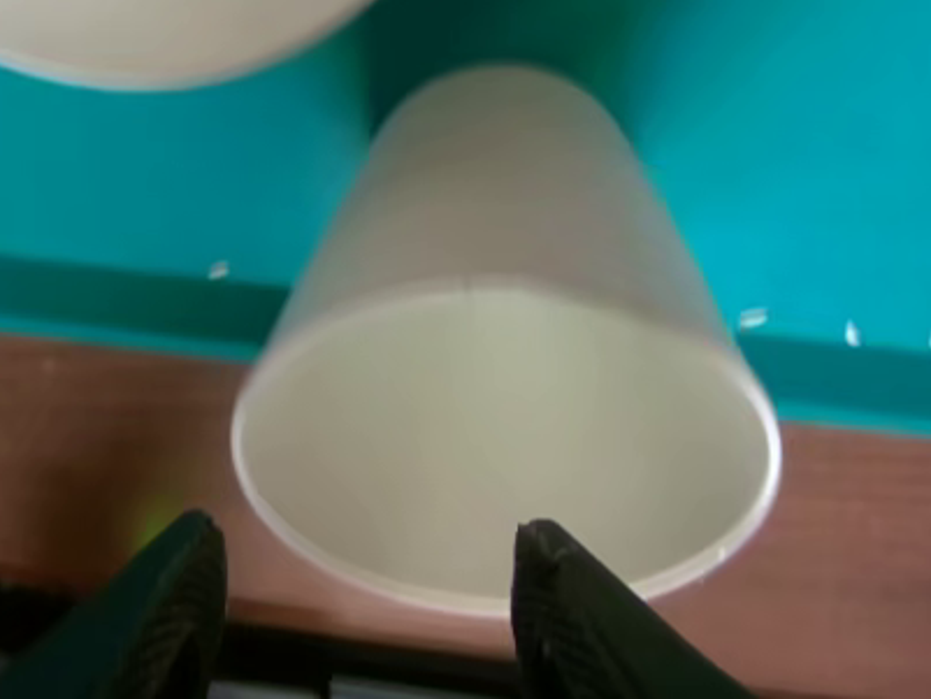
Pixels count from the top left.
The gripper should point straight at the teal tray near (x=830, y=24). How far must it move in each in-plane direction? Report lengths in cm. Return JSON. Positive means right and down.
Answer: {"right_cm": 8.8, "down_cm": -5.4}
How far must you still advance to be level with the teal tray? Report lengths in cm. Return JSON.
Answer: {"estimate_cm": 8.0}
